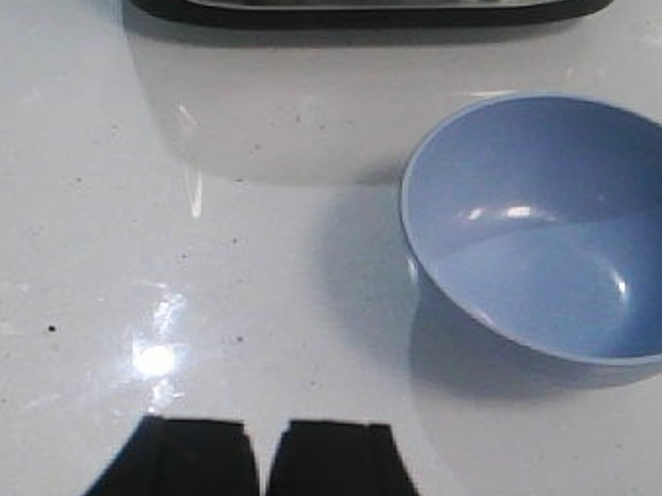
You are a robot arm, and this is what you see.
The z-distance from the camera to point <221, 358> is 38.9 cm.
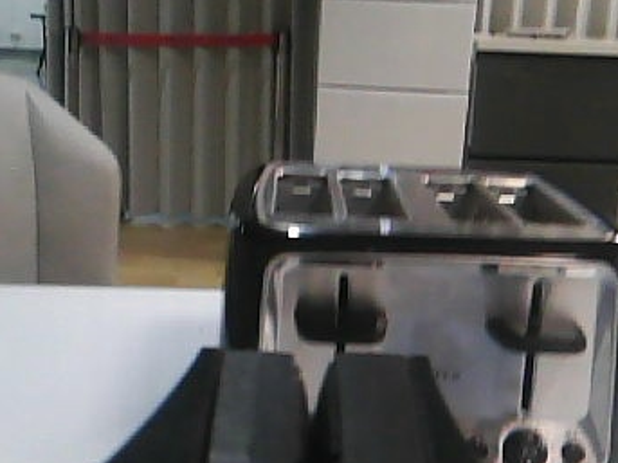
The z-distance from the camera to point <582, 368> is 53.2 cm.
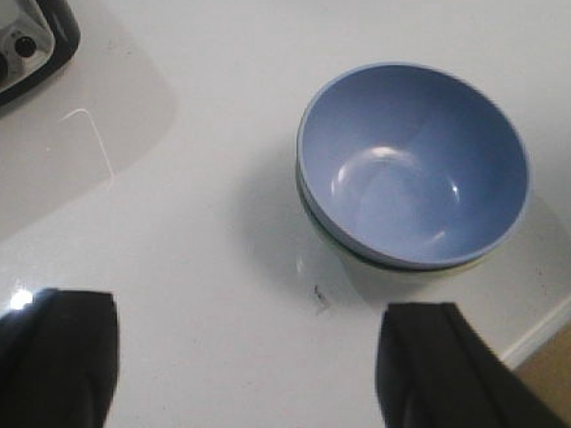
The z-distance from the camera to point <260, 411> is 36.8 cm.
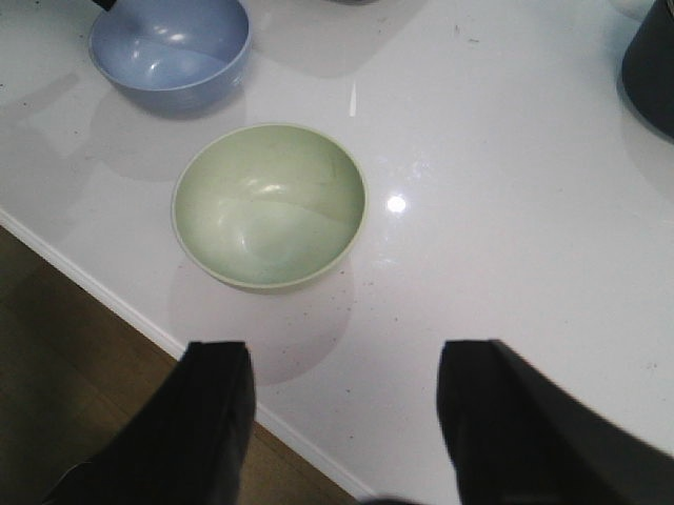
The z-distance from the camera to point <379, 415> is 34.3 cm.
